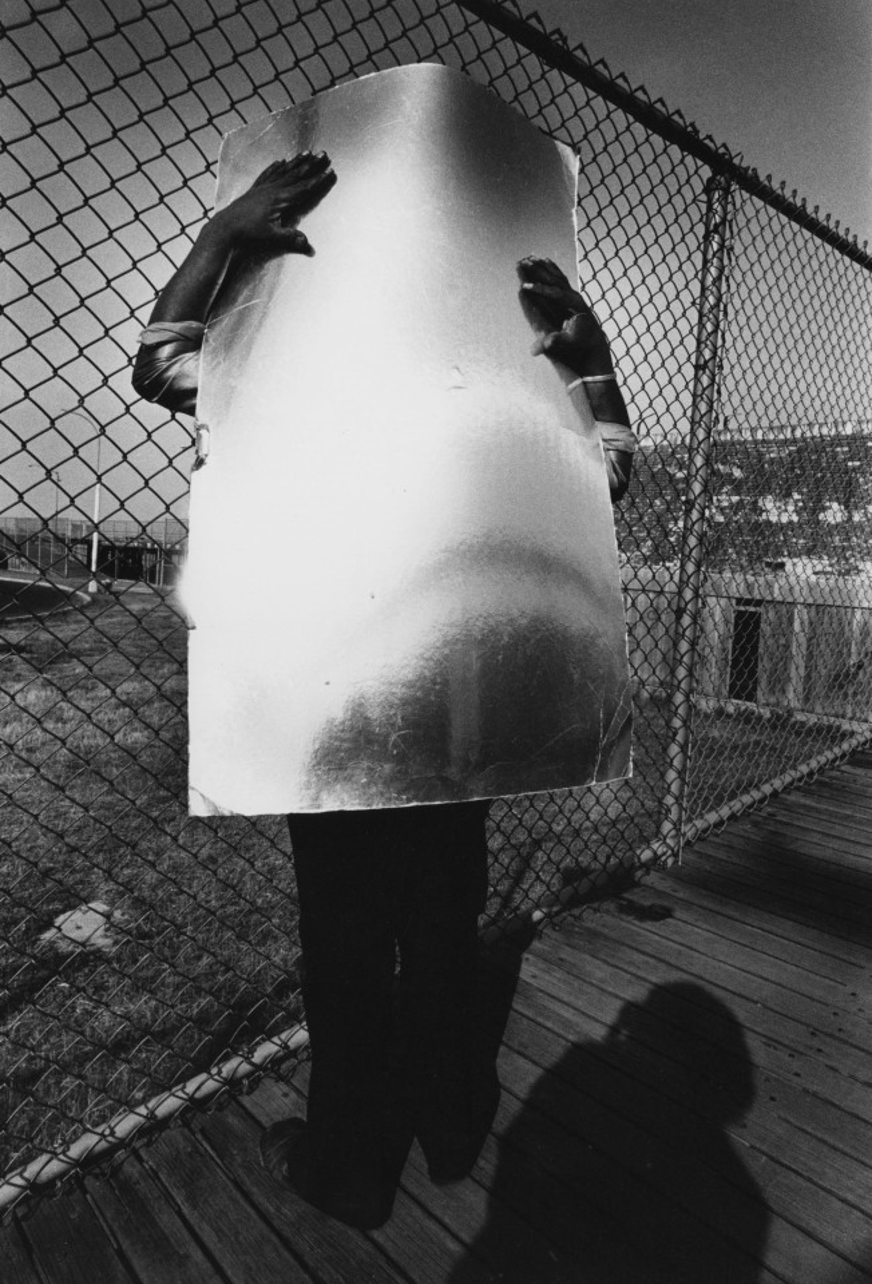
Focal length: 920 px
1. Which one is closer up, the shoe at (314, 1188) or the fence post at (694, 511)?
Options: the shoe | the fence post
the shoe
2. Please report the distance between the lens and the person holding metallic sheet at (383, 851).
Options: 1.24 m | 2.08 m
1.24 m
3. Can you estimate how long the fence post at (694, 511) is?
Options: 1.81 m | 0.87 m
1.81 m
